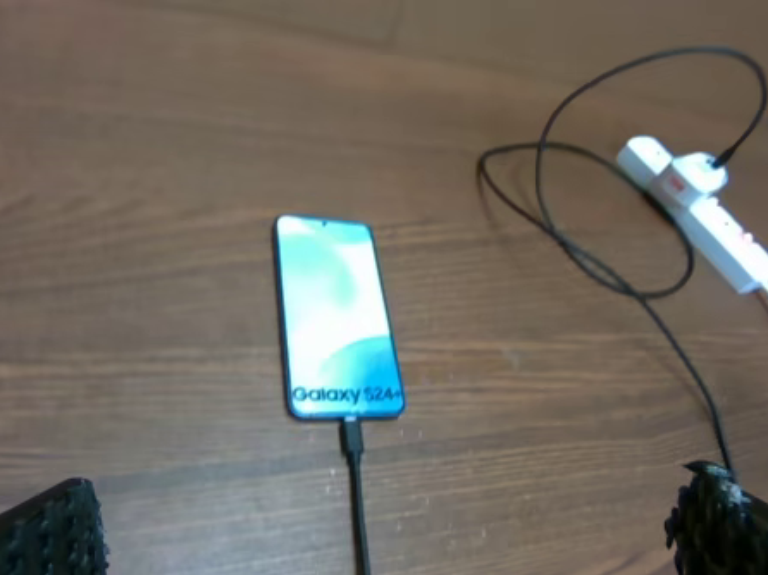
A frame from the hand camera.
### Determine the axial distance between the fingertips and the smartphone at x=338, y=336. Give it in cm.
25.3 cm

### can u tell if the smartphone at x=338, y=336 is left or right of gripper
Left

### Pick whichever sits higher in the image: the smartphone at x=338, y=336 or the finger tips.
The smartphone at x=338, y=336

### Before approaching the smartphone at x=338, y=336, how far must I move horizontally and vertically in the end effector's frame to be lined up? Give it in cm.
Left: 2.2 cm and down: 10.5 cm

